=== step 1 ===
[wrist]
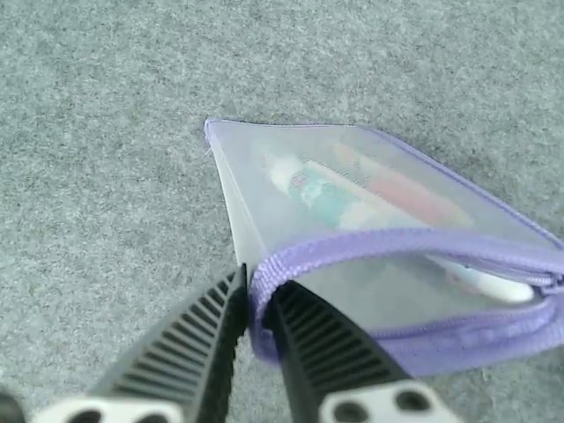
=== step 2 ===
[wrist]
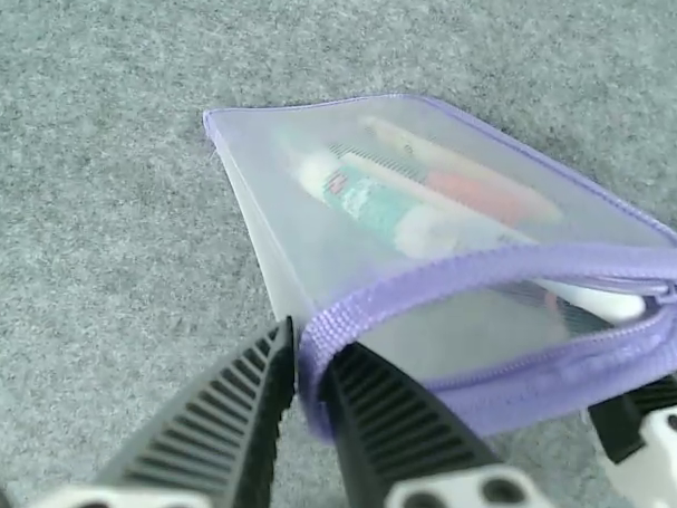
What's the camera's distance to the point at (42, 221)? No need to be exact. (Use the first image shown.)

about 28 centimeters

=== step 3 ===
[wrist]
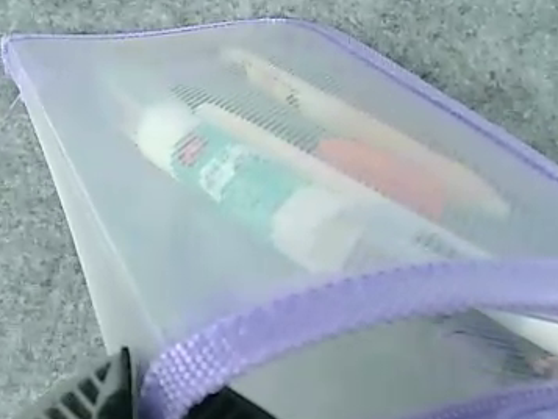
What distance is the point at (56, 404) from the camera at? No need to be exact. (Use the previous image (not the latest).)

about 27 centimeters

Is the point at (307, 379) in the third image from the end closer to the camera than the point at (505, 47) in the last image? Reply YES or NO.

YES

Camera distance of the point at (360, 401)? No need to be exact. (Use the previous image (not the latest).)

about 10 centimeters

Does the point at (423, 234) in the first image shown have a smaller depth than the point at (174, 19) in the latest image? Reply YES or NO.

YES

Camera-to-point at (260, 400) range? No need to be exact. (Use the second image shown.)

about 10 centimeters

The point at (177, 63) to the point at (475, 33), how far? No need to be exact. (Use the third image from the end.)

about 24 centimeters

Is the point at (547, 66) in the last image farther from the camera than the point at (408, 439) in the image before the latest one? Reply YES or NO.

YES

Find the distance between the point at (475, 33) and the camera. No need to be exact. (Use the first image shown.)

about 33 centimeters

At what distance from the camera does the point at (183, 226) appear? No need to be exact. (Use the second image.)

about 28 centimeters

